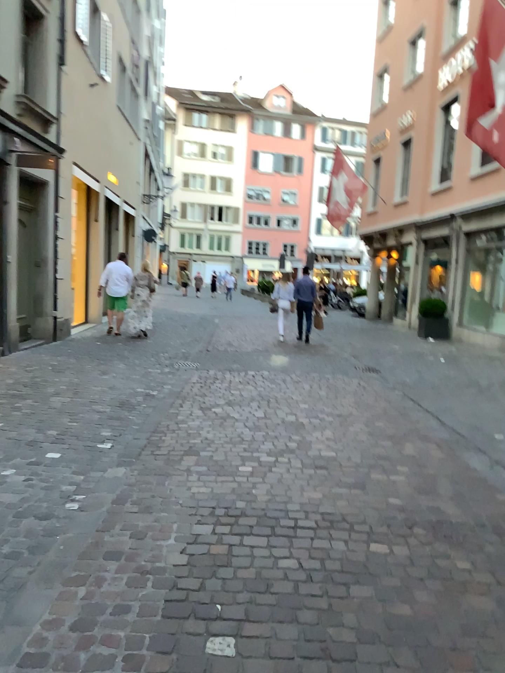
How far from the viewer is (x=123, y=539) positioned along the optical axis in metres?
2.85

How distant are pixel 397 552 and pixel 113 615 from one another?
1.43 metres

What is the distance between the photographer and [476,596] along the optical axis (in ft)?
8.08

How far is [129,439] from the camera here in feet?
14.9

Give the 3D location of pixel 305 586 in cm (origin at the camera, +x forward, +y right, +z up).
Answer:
(245, 24, -113)

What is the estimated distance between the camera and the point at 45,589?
2410 millimetres

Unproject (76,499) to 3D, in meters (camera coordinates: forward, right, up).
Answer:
(3.33, -1.05, -1.02)

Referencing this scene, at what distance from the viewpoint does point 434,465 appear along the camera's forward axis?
4297 millimetres

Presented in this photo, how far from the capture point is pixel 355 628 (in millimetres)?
2162

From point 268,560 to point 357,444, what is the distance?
2.24 m

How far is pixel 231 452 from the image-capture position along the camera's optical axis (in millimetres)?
4344

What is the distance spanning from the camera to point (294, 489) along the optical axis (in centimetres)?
361

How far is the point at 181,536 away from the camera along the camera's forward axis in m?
2.88

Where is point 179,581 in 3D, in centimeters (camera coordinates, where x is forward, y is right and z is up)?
(245, -32, -111)

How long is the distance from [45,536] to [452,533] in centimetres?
220
